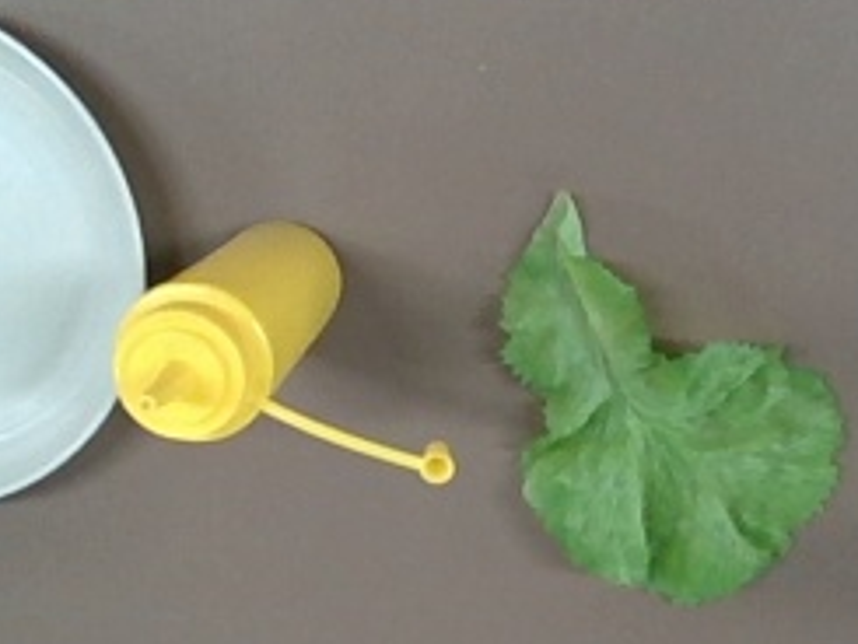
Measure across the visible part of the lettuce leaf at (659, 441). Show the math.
Real span ≈ 14.2 cm
Opposite edges: (504, 332), (793, 536)
Span in the image = √((793 - 504)² + (536 - 332)²) = 354 px
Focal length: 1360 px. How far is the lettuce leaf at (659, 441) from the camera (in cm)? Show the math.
Depth = focal length · real span / span in the image = 1360 · 14.2 / 354 = 54.6 cm
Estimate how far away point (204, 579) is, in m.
0.56
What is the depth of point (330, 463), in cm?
54.7
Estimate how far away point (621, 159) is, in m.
0.51
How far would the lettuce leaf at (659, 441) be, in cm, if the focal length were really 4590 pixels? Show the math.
Depth = focal length · real span / span in the image = 4590 · 14.2 / 354 = 184.1 cm
